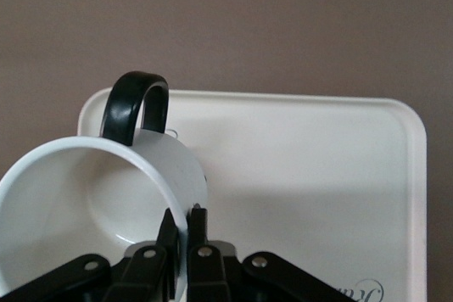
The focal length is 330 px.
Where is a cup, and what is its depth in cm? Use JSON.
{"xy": [81, 195], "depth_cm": 19.9}
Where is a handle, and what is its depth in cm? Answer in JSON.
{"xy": [137, 87], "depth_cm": 15.6}
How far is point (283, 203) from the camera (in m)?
0.290
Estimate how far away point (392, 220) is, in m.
0.284
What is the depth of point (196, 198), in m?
0.170
